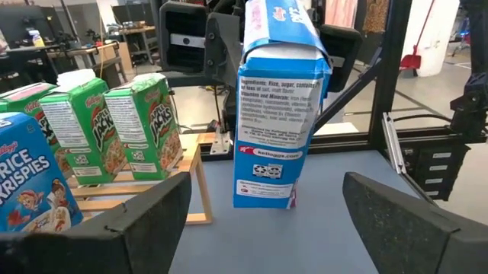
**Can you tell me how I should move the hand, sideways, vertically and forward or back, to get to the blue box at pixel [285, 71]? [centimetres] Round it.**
The move is 1 cm right, 5 cm up and 1 cm forward.

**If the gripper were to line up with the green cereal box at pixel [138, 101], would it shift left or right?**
For the green cereal box at pixel [138, 101], it's left.

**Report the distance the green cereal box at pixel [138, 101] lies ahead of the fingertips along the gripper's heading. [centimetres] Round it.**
About 17 cm, forward only.

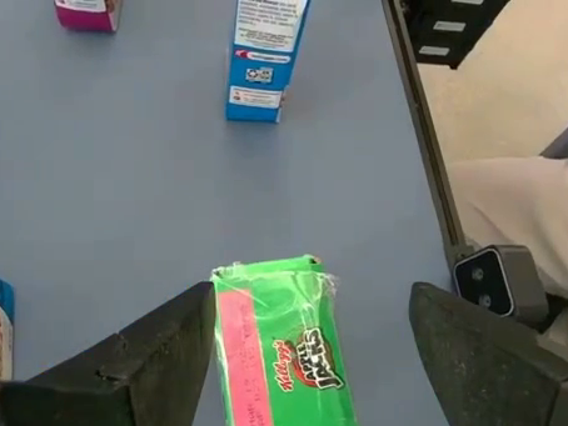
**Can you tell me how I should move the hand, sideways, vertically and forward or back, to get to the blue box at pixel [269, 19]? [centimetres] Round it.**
The move is 2 cm left, 9 cm up and 16 cm forward.

